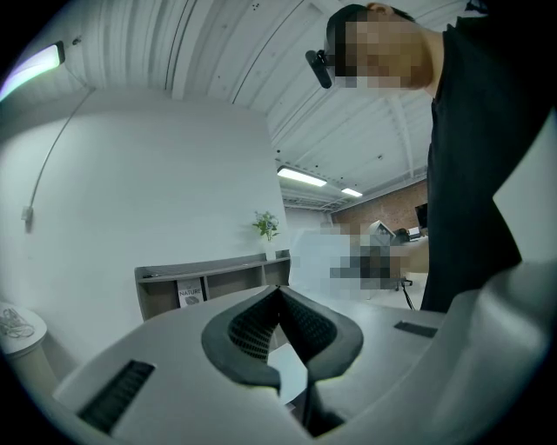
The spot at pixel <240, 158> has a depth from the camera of 38.7 in.
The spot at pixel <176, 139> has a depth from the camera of 27.7 in.
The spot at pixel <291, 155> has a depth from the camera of 86.2 in.
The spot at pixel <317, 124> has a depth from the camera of 62.1 in.
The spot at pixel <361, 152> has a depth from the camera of 88.6 in.
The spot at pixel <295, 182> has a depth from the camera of 126.4 in.
